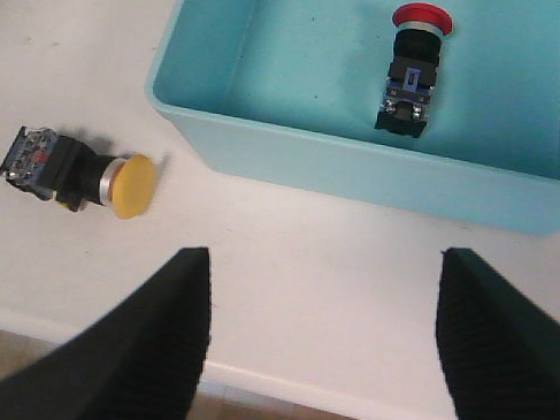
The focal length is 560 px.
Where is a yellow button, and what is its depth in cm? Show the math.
Location: (132, 185)
Edge pixels: (126, 218), (139, 154)
Apparent span = sqrt((139 - 126)^2 + (218 - 154)^2) = 65 px
Real span: about 3.9 cm
Depth = focal length * real span / apparent span = 560 * 3.9 / 65 = 33.6 cm
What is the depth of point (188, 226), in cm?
35.5
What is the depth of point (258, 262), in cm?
34.8
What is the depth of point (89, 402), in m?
0.063
